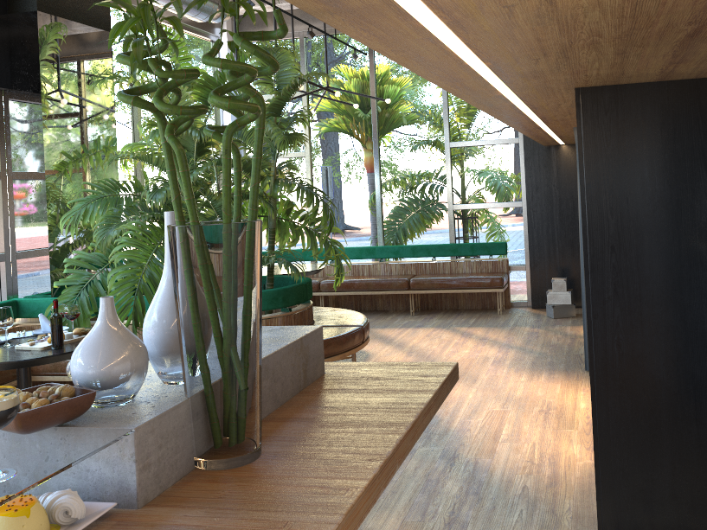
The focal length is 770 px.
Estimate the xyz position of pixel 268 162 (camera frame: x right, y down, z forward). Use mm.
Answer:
(-727, -877, 6614)

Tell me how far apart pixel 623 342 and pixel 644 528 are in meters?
0.83

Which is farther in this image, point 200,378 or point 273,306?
point 273,306

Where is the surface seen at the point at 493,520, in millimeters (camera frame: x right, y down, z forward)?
(679, 1218, 3795)

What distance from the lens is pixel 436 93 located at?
9.84m

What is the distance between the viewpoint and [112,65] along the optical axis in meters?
7.56

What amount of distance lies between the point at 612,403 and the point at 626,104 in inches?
52.6

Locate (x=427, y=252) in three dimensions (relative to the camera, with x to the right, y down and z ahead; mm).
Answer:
(963, -157, 9929)

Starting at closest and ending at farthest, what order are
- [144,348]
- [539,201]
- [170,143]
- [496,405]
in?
1. [170,143]
2. [144,348]
3. [496,405]
4. [539,201]

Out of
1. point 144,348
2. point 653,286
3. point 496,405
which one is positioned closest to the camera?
point 144,348

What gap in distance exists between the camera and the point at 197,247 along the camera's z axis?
1.62 meters

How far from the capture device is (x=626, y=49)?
2.34 m

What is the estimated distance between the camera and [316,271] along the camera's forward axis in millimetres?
8607

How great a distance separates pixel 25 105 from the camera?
6701mm

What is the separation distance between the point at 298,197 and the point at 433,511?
133 inches

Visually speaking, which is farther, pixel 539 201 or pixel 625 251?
pixel 539 201

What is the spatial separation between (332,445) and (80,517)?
0.55m

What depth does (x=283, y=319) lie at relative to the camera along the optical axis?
6.39 meters

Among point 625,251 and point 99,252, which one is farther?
point 99,252

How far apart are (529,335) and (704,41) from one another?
592cm

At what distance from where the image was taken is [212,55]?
153cm

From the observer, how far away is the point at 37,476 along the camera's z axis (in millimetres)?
1298

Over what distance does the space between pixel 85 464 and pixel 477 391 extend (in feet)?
15.6
